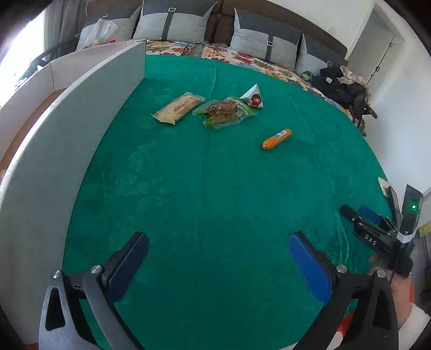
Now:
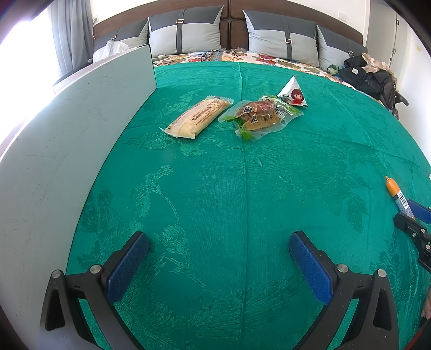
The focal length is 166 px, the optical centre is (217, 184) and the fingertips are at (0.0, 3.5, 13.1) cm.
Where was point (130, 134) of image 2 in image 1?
[124, 116]
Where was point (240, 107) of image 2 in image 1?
[209, 105]
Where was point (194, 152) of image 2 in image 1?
[173, 134]
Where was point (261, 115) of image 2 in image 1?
[223, 112]
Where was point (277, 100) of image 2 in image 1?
[238, 101]
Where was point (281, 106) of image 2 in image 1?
[240, 107]
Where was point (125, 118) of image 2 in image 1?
[120, 102]
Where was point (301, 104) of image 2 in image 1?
[258, 106]
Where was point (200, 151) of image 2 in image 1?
[177, 134]
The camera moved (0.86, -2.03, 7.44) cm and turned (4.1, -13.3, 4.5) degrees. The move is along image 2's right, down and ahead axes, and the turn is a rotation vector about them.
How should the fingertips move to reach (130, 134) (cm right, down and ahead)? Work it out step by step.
Match in image 1: (124, 116)
Lens distortion: too large to triangulate
Depth by eye ≈ 18.4 cm
Right of the camera ≈ -11.1 cm
Down from the camera ≈ -6.5 cm
Offset = (right, down, depth) - fingertips = (-11.1, -6.5, 18.4) - (0.0, 3.5, 13.1) = (-11.1, -10.0, 5.3) cm
Between the fingers? no
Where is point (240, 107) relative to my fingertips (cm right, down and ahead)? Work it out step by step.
Match in image 1: (209, 105)
Lens distortion: too large to triangulate
Depth by eye ≈ 17.5 cm
Right of the camera ≈ 2.7 cm
Down from the camera ≈ -8.9 cm
Offset = (right, down, depth) - fingertips = (2.7, -8.9, 17.5) - (0.0, 3.5, 13.1) = (2.7, -12.4, 4.4) cm
Between the fingers? no
